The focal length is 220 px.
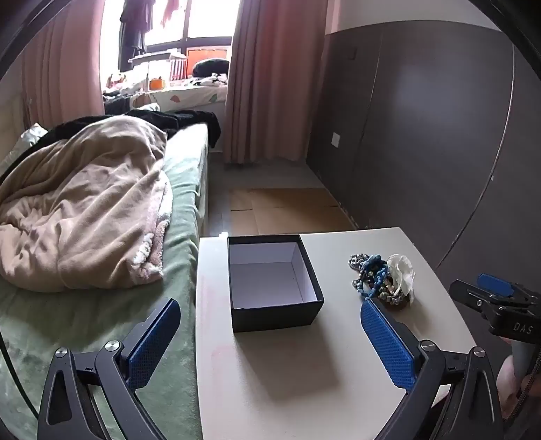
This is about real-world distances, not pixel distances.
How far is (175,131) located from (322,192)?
102.5 centimetres

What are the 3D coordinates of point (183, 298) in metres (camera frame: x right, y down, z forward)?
(-0.126, 0.112, 0.279)

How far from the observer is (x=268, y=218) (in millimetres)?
1191

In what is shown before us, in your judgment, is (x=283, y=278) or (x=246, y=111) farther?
(x=246, y=111)

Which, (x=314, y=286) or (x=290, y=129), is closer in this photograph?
(x=314, y=286)

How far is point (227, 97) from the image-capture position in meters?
1.304

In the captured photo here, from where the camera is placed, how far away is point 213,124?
1.191 meters

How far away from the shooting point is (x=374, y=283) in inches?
11.21

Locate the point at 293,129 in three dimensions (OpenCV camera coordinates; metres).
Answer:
(0.180, -0.708, 1.572)

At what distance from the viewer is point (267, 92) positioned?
1377mm

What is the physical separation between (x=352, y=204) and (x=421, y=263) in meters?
0.898

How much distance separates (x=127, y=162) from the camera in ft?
1.452

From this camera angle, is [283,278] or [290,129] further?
[290,129]

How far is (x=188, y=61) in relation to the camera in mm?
1703

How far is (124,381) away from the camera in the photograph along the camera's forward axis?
4.2cm

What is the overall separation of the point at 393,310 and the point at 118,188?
1.824 ft

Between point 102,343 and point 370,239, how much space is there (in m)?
0.503

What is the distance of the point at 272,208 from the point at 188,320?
1.038 m

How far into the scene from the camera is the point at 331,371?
8.01 inches

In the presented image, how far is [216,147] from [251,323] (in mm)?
1593

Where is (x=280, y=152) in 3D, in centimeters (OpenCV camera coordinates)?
(8.4, -55.3, 170.7)

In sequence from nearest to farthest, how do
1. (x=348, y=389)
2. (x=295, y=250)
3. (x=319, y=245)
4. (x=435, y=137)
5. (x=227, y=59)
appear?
(x=348, y=389) < (x=295, y=250) < (x=319, y=245) < (x=435, y=137) < (x=227, y=59)

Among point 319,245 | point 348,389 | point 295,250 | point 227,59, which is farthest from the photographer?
point 227,59
